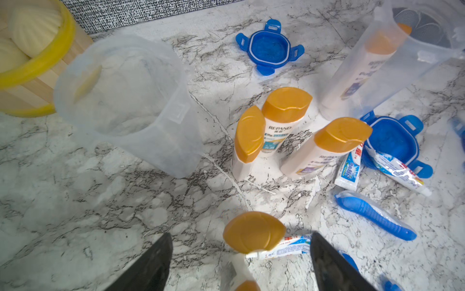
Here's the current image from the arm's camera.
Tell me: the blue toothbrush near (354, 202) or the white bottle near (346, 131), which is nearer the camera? white bottle
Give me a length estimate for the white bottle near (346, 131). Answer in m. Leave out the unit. 0.107
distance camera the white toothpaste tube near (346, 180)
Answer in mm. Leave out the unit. 230
